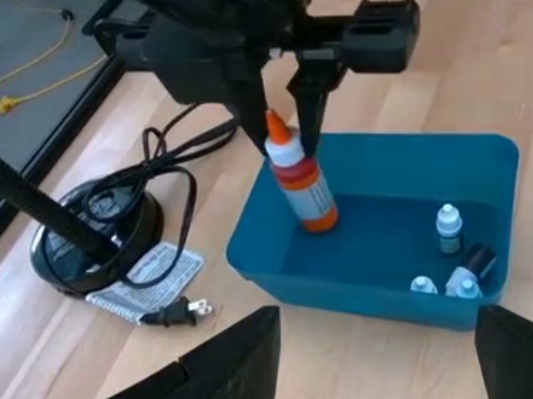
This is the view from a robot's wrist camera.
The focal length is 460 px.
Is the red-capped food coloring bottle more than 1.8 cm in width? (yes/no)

yes

